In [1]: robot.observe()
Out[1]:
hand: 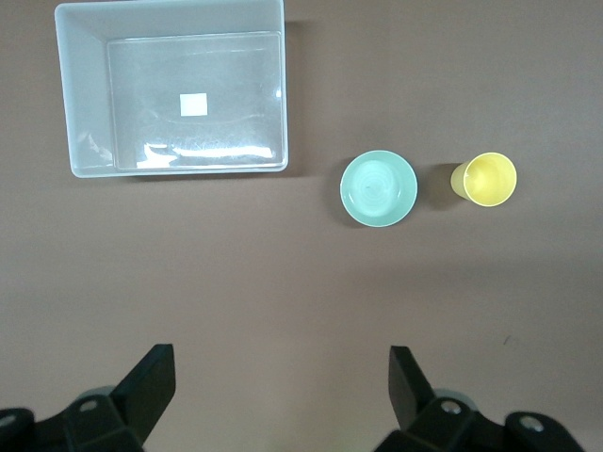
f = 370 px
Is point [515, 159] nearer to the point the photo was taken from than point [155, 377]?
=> No.
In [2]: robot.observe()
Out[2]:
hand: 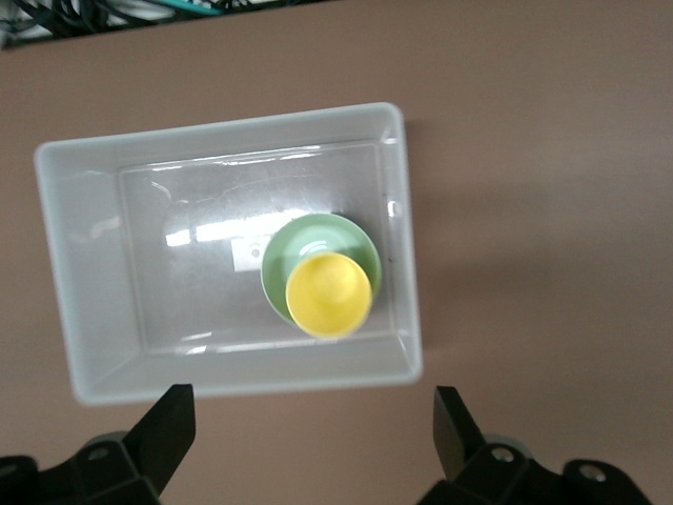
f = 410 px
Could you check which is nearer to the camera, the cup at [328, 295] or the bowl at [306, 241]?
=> The cup.
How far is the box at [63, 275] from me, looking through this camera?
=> 37.0 cm.
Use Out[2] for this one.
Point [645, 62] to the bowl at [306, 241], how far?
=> 40.3 cm.
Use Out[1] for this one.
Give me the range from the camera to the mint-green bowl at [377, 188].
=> 61.0 cm.
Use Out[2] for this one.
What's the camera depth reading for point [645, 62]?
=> 42.4 cm.
